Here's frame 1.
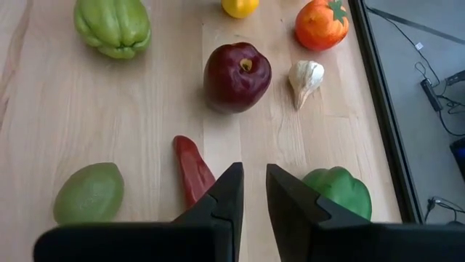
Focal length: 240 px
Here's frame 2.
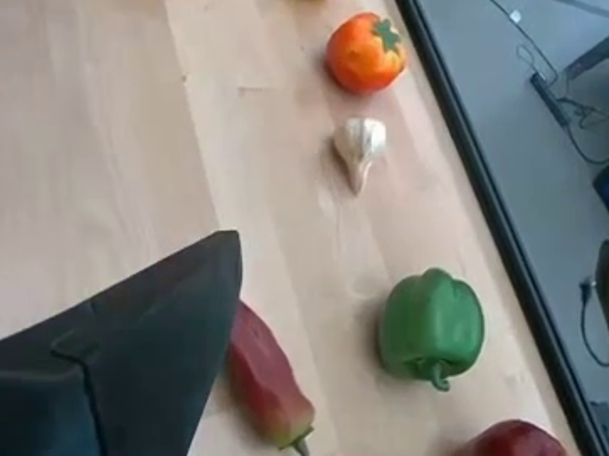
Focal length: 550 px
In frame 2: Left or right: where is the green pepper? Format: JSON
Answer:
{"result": "right"}
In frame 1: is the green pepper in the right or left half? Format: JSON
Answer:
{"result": "right"}
